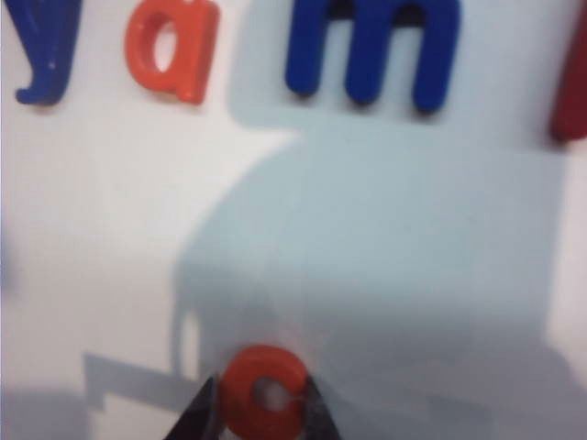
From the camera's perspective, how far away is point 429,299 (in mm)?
88

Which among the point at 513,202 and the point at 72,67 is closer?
the point at 513,202

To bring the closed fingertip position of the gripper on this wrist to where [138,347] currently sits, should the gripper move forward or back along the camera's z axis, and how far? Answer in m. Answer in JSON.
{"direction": "forward", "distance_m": 0.021}

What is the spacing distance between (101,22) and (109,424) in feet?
0.371

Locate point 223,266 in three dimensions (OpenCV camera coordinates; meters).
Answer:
(-0.019, 0.012, 0.103)

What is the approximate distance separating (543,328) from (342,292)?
1.57 inches

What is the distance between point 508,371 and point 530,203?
0.113 ft

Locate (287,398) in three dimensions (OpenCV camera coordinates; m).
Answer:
(-0.003, 0.044, 0.102)

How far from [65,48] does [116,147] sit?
29mm

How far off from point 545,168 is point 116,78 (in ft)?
0.321

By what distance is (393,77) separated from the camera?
83 mm

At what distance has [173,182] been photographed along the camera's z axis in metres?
0.104

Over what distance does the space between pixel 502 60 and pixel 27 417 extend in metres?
0.172

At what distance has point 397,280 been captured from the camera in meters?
0.089

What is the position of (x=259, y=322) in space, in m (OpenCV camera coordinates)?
(-0.010, 0.025, 0.102)

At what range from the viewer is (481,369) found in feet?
0.284

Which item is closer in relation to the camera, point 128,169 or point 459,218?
point 459,218

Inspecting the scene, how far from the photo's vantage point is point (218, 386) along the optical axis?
0.337ft

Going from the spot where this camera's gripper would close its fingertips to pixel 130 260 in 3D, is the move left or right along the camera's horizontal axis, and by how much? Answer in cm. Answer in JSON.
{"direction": "left", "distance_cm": 3.6}

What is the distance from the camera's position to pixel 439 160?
8.2cm

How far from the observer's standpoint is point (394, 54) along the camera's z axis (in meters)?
0.082

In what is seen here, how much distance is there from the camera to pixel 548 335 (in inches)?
3.19

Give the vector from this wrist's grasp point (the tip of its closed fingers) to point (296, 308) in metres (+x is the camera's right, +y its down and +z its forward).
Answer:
(0.008, -0.016, 0.003)

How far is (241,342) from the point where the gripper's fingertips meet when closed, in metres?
0.012
